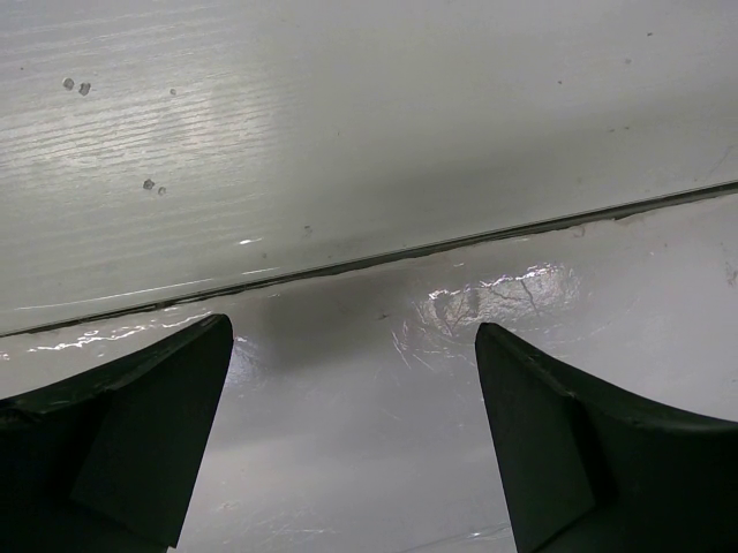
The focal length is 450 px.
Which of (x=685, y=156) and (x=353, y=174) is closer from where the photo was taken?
(x=353, y=174)

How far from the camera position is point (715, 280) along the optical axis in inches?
8.63

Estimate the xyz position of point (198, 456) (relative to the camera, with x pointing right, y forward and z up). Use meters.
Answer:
(-0.048, 0.126, -0.049)

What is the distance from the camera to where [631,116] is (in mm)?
197

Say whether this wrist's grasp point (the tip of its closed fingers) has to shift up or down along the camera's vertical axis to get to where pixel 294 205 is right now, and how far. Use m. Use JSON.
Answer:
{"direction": "up", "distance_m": 0.047}

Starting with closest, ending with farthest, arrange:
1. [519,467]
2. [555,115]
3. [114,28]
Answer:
[519,467], [114,28], [555,115]

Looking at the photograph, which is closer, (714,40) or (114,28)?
(114,28)

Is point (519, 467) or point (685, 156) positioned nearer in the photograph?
point (519, 467)

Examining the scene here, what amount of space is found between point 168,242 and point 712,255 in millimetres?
247

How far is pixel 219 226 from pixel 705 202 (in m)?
0.219

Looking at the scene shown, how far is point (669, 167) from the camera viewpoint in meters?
0.206

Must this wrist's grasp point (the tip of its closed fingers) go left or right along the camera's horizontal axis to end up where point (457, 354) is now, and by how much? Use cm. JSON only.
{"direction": "right", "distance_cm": 4.6}

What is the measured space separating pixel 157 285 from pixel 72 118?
6.7 centimetres

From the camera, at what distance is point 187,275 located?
18.0 cm

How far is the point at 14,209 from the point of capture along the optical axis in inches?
6.47

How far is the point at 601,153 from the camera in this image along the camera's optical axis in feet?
0.651

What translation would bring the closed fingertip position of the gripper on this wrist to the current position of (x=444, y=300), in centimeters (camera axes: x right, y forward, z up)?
(3.9, 4.9, 0.8)

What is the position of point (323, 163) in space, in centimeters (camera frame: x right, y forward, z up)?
(-1.8, 18.0, 4.7)

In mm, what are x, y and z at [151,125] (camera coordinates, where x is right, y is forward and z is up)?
(-80, 166, 58)

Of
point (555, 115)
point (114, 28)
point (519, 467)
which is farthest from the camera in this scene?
point (555, 115)

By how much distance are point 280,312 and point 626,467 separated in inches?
5.69

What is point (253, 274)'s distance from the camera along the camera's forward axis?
0.184 meters

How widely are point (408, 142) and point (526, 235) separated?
6.7 centimetres

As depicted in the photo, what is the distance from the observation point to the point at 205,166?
172 millimetres

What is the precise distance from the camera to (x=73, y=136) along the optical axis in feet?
0.534

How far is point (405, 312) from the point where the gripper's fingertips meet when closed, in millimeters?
52
